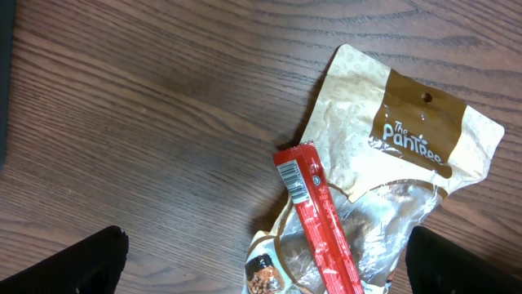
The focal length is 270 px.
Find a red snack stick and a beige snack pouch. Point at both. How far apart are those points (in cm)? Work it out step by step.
Red snack stick: at (298, 162), depth ≈ 20.1 cm
Beige snack pouch: at (406, 143), depth ≈ 19.3 cm
Difference across the image ≈ 8.0 cm
Depth difference = 20.1 − 19.3 = 0.8 cm
Total distance = √(difference across the image² + depth difference²) = √(8.0² + 0.8²) = 8.0 cm
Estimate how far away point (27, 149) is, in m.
0.221
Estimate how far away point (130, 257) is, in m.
0.252
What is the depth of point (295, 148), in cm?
20.3
